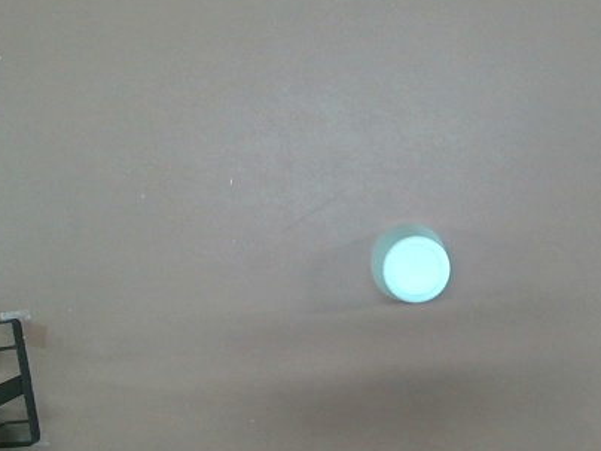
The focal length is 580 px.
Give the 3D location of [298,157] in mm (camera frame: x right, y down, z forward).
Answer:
(-1, -65, 566)

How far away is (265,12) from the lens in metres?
0.57

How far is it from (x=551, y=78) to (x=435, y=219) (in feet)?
0.56

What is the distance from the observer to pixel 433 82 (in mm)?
553

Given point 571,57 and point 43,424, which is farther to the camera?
point 43,424

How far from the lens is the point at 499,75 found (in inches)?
21.51

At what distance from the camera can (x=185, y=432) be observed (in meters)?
0.58

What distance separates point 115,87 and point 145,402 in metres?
0.31

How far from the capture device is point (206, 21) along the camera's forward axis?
22.59 inches

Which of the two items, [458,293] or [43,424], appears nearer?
[458,293]

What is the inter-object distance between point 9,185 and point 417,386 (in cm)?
45.2

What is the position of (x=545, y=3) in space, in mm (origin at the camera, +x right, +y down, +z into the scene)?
(230, -207, 541)

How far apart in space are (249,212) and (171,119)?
4.57 inches

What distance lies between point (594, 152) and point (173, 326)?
444mm

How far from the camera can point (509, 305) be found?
547mm

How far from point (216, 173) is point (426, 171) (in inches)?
8.00

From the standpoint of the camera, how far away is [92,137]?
0.59 meters

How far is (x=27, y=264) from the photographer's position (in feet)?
1.95

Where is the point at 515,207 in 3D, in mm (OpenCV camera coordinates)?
(208, -17, 546)

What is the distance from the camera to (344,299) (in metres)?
0.56

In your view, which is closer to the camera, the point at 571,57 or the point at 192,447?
the point at 571,57
